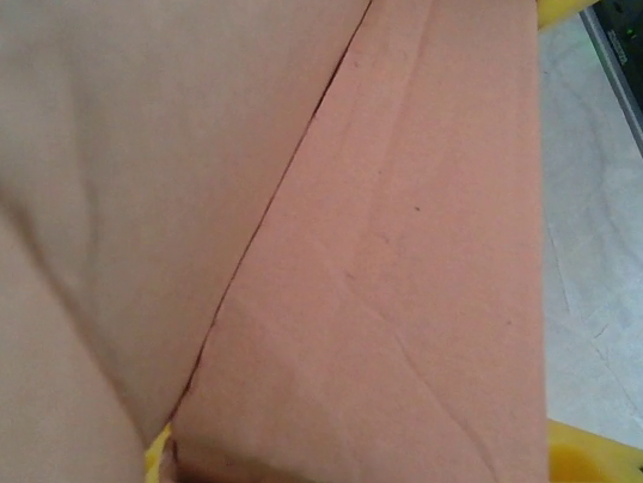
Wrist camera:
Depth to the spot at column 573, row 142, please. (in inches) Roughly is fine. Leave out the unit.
13

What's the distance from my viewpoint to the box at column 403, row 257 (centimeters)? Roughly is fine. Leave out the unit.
6

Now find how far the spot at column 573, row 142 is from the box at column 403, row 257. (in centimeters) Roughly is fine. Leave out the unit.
32

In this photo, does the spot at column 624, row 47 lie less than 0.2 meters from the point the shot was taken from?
no

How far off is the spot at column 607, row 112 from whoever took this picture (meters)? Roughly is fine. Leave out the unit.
0.36

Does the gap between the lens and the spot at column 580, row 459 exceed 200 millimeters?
no

